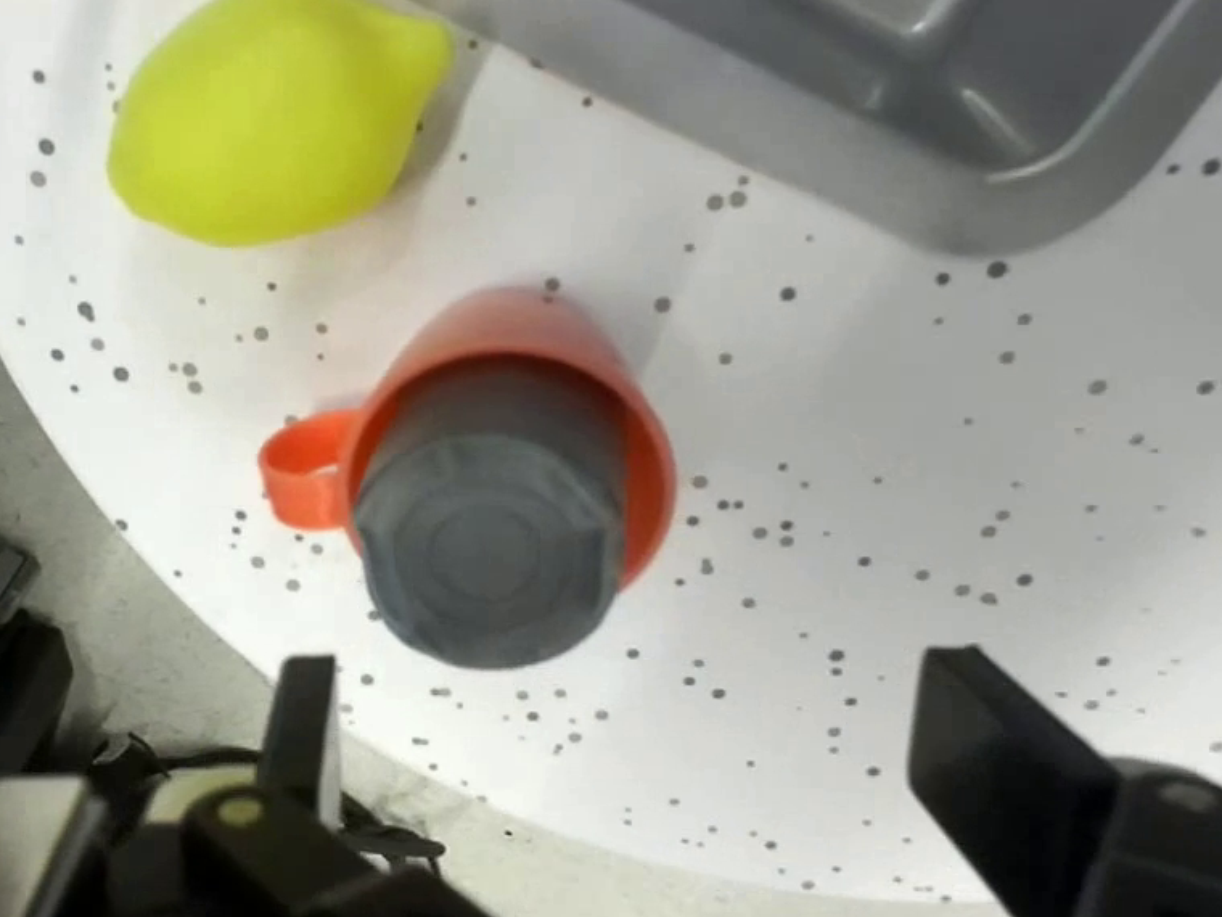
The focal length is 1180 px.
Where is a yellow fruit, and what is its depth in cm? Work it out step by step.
Pixel: (277, 97)
Opposite edges: (139, 69), (402, 160)
Size in pixels = √((402 − 139)² + (160 − 69)²) = 278 px
True size ≈ 4.3 cm
Depth = focal length × true size ÷ size in pixels = 1180 × 4.3 ÷ 278 = 18.3 cm
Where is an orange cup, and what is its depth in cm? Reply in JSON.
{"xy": [512, 322], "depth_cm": 19.3}
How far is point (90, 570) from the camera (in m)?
0.939
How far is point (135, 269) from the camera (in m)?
0.229
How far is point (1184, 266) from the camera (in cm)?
20.8
